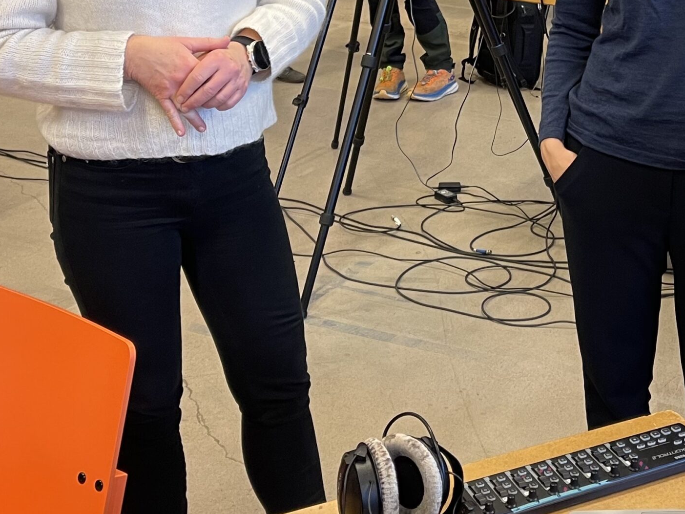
[request] Identify whichever of the over-ear headphones and the black trousers at <233, 299> lies farther from the camera.
[reply] black trousers
[request] which is deeper point <88, 182> or the camera tripod
[reply] camera tripod
[request] Which is farther from the spot the photo was taken from, point <53, 417> or point <433, 366>?
[reply] point <433, 366>
[request] If you measured straight from the camera tripod at <369, 62> to the over-ear headphones at <404, 506> with a ruler, what would you get (feet)? Number only.
[reply] 7.1
[request] What's the depth of point <545, 377> in this frame (feet)? Number only.
[reply] 12.9
[request] Point <545, 377> from the black trousers at <233, 299>, distance (feet)? Number only.
[reply] 4.6
[request] I need the actual distance from point <88, 182> to point <433, 366>, not the on-screen one. I need it in feet. Number only.
[reply] 5.2
